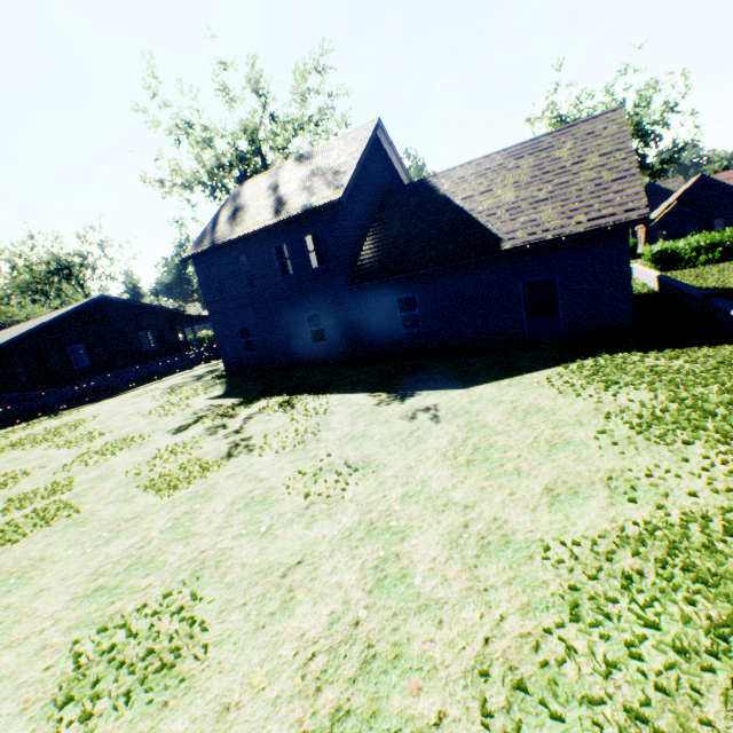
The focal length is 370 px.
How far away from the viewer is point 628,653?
2.81m

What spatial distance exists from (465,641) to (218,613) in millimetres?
2699

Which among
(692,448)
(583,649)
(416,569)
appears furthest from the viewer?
(692,448)

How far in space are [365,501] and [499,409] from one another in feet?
12.9

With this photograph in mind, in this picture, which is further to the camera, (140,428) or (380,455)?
(140,428)

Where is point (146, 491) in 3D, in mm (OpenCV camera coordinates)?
(-4629, 2633, 7695)

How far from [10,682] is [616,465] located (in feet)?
24.9

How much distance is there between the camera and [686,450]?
519 centimetres

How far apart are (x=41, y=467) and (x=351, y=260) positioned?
42.8 feet

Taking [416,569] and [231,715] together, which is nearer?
[231,715]

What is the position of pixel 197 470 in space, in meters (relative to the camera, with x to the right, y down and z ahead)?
(-3.74, 2.30, 8.12)

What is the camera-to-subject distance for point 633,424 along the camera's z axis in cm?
621

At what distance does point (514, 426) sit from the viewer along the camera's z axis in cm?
706

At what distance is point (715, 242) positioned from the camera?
24.2 metres

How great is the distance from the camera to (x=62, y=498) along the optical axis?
8.30 meters

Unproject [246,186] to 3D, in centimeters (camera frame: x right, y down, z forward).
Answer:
(-763, -1150, 2336)

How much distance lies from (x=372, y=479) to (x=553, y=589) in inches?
127

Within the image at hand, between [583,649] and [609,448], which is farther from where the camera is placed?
[609,448]

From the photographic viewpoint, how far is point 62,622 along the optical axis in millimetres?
4469

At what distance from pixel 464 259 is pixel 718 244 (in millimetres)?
22143

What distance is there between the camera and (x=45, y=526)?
7.08 m

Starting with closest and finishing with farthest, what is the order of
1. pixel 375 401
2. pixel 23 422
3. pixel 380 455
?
pixel 380 455 → pixel 375 401 → pixel 23 422

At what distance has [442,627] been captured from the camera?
11.1 ft
